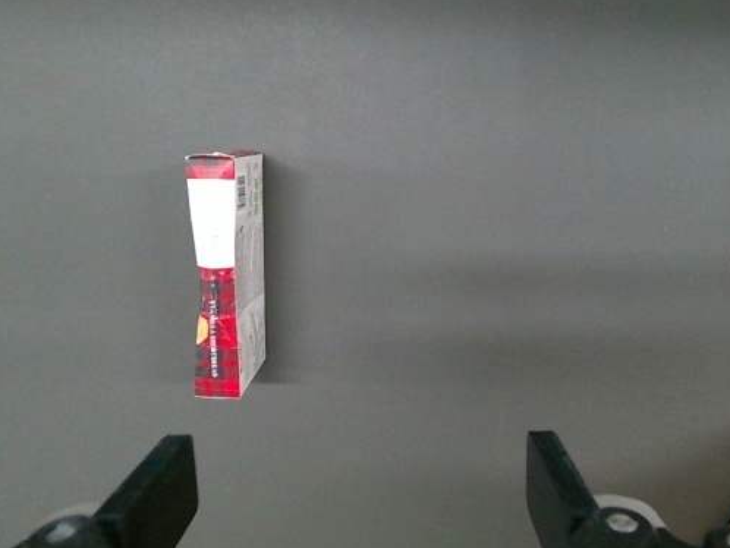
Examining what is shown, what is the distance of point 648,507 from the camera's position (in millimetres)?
613

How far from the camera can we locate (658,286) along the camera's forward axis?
538 millimetres

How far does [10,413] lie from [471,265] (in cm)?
48.3

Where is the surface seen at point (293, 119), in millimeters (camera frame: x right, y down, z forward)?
(-65, -142, 521)

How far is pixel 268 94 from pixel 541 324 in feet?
1.110

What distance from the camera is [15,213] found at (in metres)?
0.549

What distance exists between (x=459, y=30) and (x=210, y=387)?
1.243ft

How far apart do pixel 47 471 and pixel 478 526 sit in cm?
45.0

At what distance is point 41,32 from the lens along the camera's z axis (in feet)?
1.688

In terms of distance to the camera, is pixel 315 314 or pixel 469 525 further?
pixel 469 525

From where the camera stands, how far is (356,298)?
0.555 meters

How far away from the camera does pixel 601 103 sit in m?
0.505

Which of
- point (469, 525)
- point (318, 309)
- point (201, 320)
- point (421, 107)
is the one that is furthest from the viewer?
point (469, 525)

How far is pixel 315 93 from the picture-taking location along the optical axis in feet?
1.692

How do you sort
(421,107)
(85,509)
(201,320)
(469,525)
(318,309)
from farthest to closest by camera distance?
1. (85,509)
2. (469,525)
3. (318,309)
4. (421,107)
5. (201,320)

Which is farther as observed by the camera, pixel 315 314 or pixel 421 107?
pixel 315 314

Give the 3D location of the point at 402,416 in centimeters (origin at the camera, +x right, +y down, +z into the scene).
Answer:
(3.8, 14.4, 57.7)

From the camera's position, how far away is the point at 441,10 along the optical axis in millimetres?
494

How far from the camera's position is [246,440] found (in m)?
0.591

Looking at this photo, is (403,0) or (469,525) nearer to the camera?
(403,0)

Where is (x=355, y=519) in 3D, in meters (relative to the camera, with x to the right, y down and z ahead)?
(-0.009, 0.257, 0.603)

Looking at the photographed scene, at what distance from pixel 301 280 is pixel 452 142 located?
0.194 m
